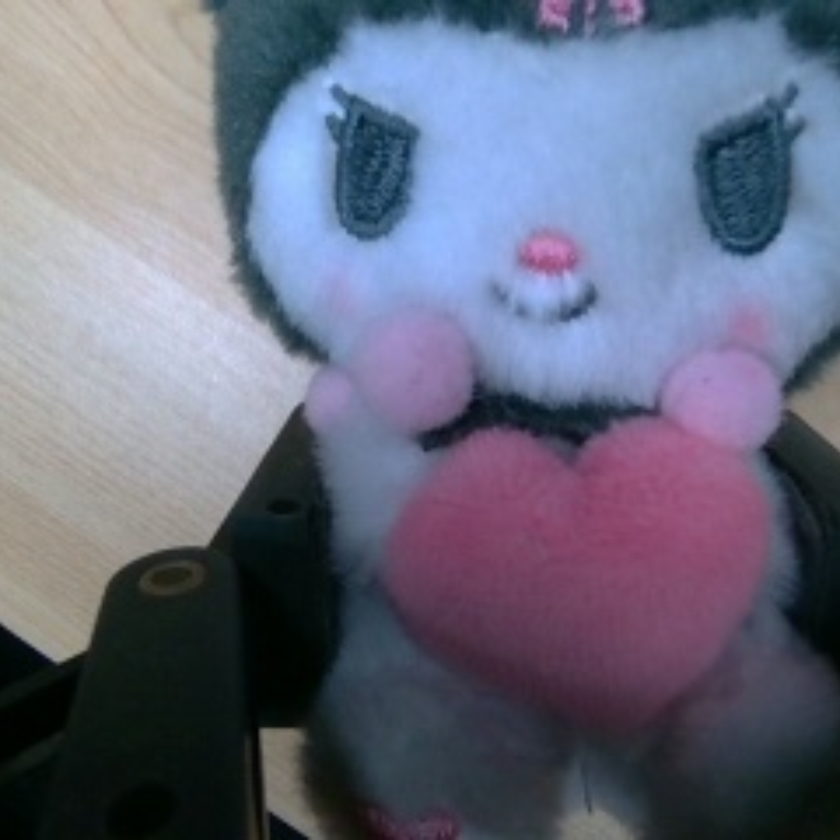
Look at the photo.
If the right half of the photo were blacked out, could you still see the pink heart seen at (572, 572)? no
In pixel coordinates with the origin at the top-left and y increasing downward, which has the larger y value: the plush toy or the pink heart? the pink heart
